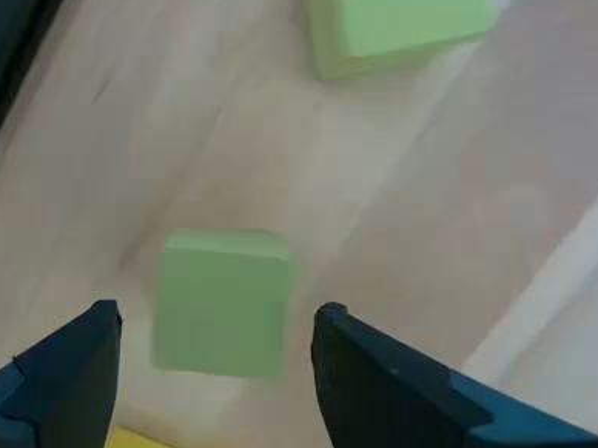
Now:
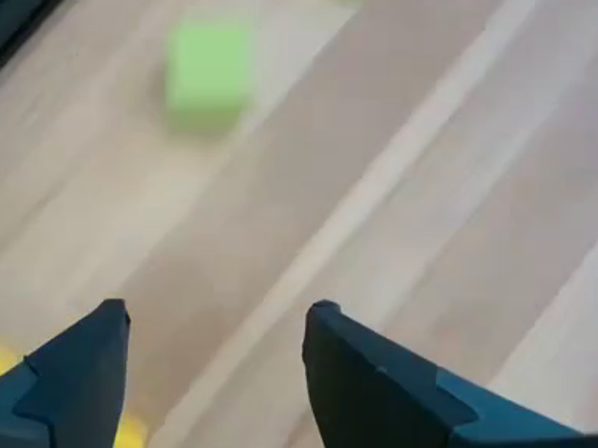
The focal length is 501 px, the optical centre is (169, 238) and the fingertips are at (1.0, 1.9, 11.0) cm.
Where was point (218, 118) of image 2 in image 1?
[410, 56]
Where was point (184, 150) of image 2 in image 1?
[361, 100]
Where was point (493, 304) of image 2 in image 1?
out of view
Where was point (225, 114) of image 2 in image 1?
[423, 51]
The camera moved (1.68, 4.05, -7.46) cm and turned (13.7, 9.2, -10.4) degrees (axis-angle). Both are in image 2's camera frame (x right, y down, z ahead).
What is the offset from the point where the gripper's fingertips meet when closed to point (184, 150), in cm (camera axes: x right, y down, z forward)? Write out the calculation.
Match in image 1: (361, 100)
Lens distortion: small
With the camera's turn undone = (361, 100) rotated by (-13.7, -9.2, 10.4) degrees = (279, 253)
Disparity in y = 253 − 150 = 103 px
Pixels from centre = 253 − 238 = 15 px
Depth = (focal length × move down − pixels from centre × move ahead) ÷ disparity = (501 × 4.05 − 15 × (-7.46)) ÷ 103 = (2029.05 − (-111.9)) ÷ 103 = 2140.95 ÷ 103 = 20.8 cm
Right of the camera = (x − centre x) × depth ÷ focal length = (184 − 169) × 20.8 ÷ 501 = 0.6 cm
Down from the camera = (y − centre y) × depth ÷ focal length = (150 − 238) × 20.8 ÷ 501 = -3.7 cm
From the fingertips = (right, down, depth) − fingertips = (0.6, -3.7, 20.8) − (1.0, 1.9, 11.0) = (-0.4, -5.6, 9.8) cm
Between the fingers? no
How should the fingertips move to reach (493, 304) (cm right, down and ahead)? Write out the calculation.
Match in image 1: out of view, so can't triangulate
Depth ≈ 20.5 cm
Right of the camera ≈ 13.5 cm
Down from the camera ≈ 2.7 cm
From the fingertips = (right, down, depth) − fingertips = (13.5, 2.7, 20.5) − (1.0, 1.9, 11.0) = (12.5, 0.8, 9.5) cm
Between the fingers? no
